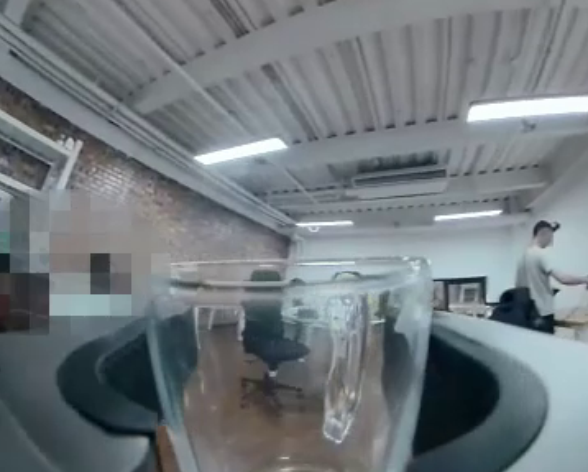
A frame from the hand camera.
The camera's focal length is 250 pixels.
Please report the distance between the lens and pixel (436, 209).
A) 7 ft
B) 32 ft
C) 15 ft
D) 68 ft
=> C) 15 ft
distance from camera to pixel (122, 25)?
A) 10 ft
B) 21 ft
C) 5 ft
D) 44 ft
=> C) 5 ft
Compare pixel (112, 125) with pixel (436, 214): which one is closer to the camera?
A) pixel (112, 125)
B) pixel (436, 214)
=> A) pixel (112, 125)
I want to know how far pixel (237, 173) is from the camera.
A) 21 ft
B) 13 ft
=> B) 13 ft
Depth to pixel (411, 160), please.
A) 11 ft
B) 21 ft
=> A) 11 ft
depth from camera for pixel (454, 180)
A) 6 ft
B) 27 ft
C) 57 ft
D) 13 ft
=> D) 13 ft
